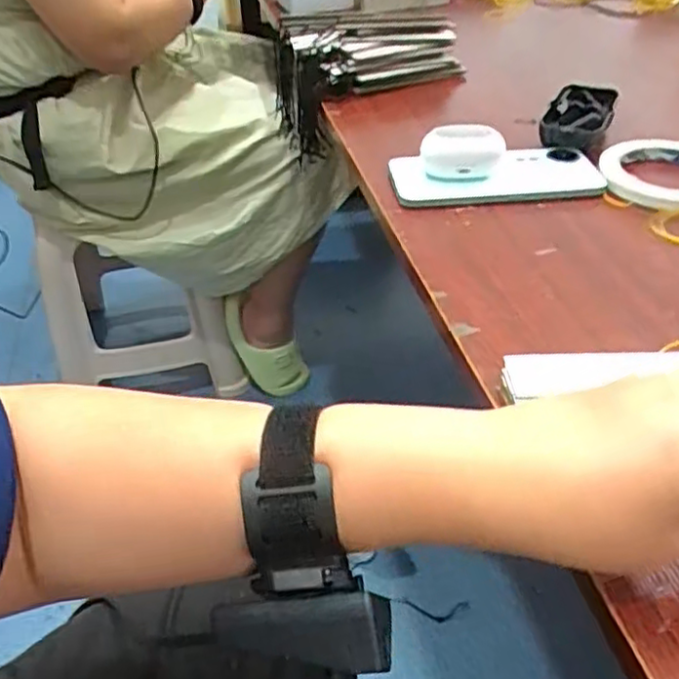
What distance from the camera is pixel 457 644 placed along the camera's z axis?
3.258ft

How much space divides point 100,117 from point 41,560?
880 millimetres

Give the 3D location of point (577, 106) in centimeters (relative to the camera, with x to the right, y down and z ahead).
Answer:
(21.9, -21.6, 64.5)

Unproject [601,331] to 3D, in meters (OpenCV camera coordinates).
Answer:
(0.160, -0.005, 0.425)

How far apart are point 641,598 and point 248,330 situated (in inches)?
47.17

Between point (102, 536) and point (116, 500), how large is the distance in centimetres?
1.6

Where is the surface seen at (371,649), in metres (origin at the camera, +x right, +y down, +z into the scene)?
(0.012, 0.117, 0.253)

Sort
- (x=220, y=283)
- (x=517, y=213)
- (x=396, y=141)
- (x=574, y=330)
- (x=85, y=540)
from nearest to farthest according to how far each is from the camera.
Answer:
1. (x=85, y=540)
2. (x=574, y=330)
3. (x=517, y=213)
4. (x=396, y=141)
5. (x=220, y=283)

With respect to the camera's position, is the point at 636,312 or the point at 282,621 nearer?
the point at 282,621

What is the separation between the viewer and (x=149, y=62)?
2.916 ft

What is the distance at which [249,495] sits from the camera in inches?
10.12

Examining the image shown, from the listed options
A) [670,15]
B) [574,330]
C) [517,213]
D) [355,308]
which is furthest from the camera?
[355,308]

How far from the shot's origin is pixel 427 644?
0.988 metres

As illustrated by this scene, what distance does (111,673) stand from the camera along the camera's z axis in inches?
14.44

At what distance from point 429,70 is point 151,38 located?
0.435 metres

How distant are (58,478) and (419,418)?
0.478 ft

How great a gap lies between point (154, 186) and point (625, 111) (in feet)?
2.375

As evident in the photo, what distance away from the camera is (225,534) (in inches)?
10.43

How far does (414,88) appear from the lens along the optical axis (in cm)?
73.4

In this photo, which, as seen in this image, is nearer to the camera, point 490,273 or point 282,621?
point 282,621

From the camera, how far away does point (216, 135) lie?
96.2cm

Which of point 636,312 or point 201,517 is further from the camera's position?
point 636,312

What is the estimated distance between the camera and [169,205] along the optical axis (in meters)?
1.068
